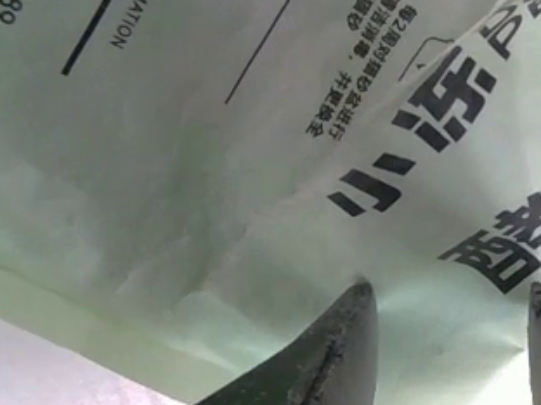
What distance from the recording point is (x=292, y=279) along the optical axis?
0.15 m

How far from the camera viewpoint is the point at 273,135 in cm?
14.3

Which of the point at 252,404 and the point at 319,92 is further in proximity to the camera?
the point at 319,92

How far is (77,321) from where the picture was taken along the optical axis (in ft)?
0.49

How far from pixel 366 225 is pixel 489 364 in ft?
0.15

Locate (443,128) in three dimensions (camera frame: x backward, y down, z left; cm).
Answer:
(-13.8, -1.4, -3.2)

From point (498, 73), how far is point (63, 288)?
0.09 m

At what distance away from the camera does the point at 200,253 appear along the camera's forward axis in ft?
0.48

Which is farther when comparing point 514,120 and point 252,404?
point 514,120

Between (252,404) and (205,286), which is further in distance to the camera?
(205,286)

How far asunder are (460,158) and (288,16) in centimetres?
4.1

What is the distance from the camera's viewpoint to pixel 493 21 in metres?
0.14

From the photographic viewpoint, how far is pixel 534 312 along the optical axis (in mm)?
128

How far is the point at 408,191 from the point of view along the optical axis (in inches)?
5.60

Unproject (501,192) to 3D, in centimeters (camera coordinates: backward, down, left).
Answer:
(-14.4, -0.2, -4.6)

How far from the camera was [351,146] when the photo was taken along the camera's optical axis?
0.14 meters

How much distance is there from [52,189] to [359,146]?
5.3 centimetres

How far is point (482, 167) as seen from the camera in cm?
14.2

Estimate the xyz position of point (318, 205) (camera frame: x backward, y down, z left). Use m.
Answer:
(-0.142, 0.000, -0.009)

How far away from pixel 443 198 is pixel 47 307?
0.07m

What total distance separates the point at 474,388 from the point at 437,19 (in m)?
0.08
